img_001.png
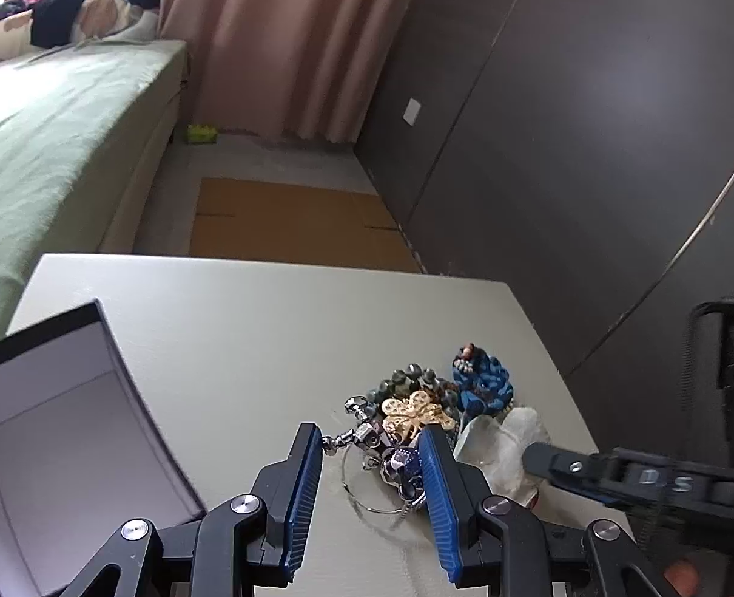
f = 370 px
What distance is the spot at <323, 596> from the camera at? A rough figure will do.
About 133 mm.
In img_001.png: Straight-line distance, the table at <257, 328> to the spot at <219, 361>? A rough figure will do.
I'd say 36 mm.
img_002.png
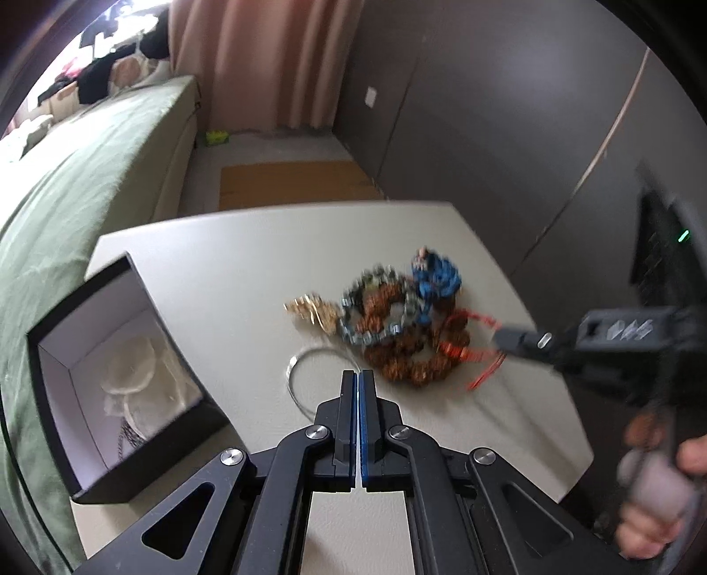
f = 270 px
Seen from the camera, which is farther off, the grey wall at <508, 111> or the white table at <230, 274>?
My answer is the grey wall.
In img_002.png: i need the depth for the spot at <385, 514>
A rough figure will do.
130 mm or so.
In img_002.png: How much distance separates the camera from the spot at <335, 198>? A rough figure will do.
Depth: 1026 mm.
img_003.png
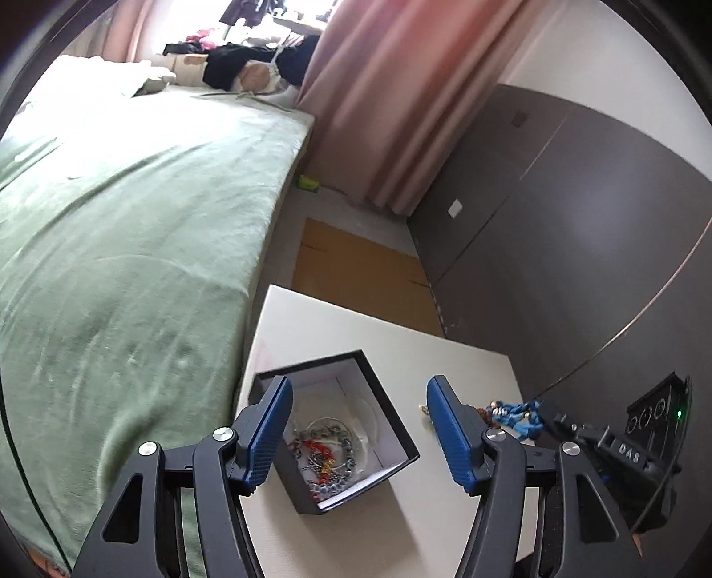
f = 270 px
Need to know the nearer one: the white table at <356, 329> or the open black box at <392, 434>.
Should be the open black box.
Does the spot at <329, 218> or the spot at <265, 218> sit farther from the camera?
The more distant is the spot at <329, 218>.
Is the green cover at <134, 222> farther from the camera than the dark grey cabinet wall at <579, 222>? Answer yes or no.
no
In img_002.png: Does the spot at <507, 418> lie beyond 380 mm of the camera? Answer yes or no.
no
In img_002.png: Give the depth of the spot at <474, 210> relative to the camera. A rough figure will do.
Depth: 674 mm.
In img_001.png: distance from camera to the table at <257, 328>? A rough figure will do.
Looks like 238 mm.
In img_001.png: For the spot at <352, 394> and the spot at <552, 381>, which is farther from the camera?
The more distant is the spot at <552, 381>.
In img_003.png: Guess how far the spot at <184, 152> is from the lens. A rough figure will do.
Around 453 mm.
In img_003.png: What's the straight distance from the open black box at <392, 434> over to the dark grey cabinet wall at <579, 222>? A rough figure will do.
870 mm or so.
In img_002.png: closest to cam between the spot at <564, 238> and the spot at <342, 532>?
Should be the spot at <342, 532>.
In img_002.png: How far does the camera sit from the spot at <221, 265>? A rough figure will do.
206 mm.
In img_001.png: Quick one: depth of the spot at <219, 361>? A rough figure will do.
I'd say 211 mm.
